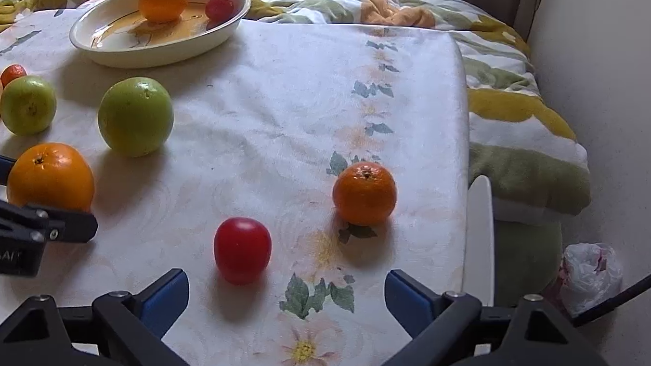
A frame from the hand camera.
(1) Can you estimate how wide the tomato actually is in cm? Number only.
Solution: 2.9
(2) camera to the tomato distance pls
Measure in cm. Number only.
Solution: 16.9
